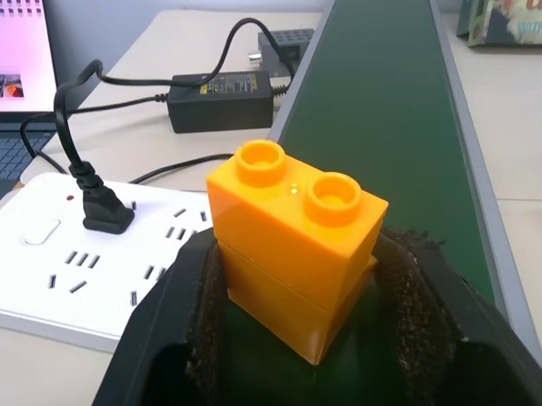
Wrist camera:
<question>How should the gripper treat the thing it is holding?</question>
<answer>Hold it by its flat sides with a steady, moderate grip so it doesn't slip or twist.</answer>
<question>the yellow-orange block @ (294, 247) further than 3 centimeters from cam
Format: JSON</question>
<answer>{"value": true}</answer>
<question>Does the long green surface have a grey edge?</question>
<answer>Yes, it does.</answer>
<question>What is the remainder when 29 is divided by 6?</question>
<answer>The remainder is 5.</answer>
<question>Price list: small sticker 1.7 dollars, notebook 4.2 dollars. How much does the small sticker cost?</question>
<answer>The small sticker costs 1.7 dollars.</answer>
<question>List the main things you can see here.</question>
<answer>Toy brick, power strip, plug, power adapter, laptop</answer>
